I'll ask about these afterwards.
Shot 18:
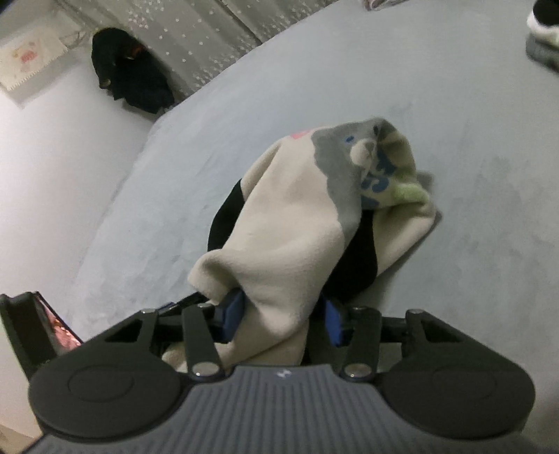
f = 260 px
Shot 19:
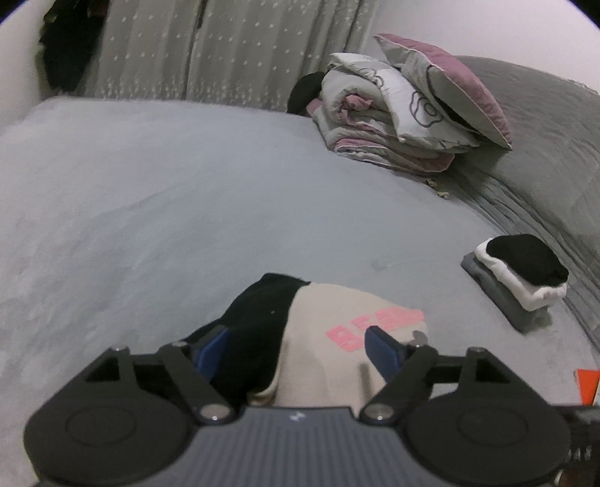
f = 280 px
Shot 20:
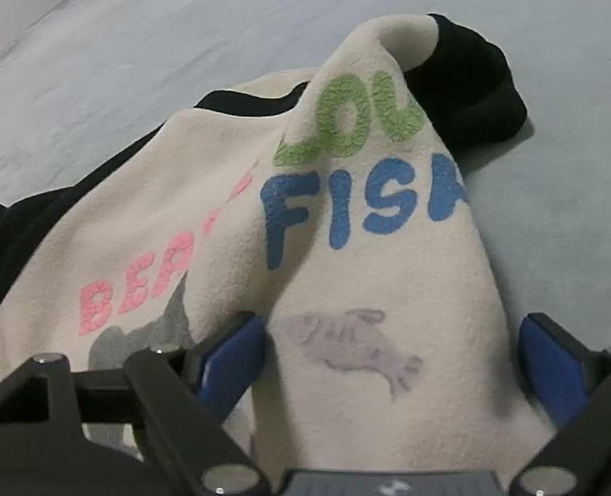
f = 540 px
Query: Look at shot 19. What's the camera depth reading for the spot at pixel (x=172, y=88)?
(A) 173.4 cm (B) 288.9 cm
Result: A
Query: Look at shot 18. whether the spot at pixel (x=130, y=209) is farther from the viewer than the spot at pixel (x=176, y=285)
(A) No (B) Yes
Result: B
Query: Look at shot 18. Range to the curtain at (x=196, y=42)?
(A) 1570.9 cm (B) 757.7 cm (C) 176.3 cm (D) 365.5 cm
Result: C
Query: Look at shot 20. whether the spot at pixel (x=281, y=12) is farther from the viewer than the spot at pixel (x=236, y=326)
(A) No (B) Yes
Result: B
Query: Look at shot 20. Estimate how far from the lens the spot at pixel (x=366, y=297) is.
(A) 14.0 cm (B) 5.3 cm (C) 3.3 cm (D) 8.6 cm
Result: A
